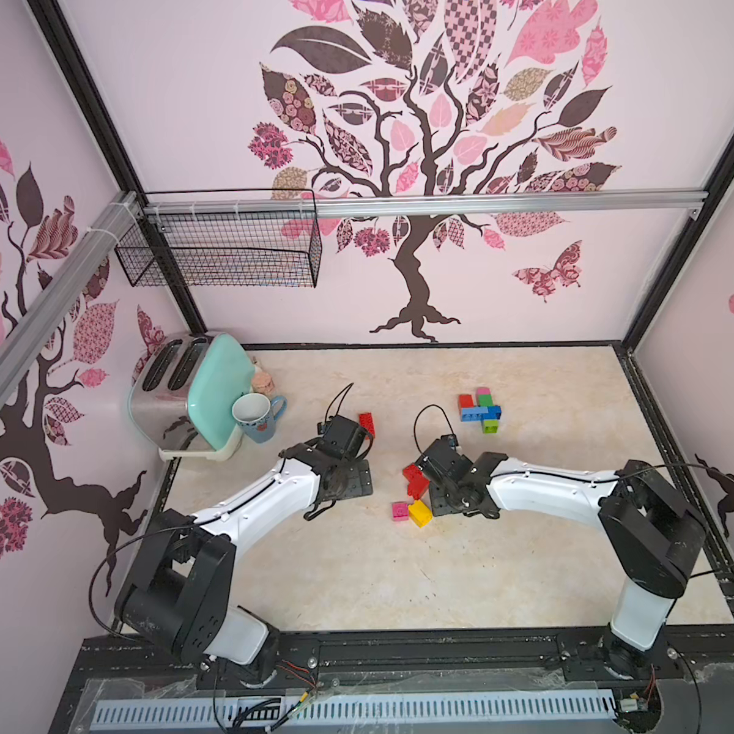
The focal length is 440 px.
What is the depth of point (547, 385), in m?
1.155
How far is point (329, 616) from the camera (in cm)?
80.4
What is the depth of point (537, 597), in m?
0.825
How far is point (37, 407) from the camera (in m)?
0.685
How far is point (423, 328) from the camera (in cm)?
124.2
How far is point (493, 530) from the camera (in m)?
0.908
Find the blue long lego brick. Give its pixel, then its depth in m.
(481, 413), 1.058 m
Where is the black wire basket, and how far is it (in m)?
(273, 238), 0.958 m
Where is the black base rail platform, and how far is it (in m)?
(552, 666), 0.744 m
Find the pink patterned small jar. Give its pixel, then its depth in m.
(262, 383), 1.010 m
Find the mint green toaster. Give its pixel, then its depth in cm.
(182, 393), 91.3 cm
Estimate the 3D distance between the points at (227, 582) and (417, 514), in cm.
49.9
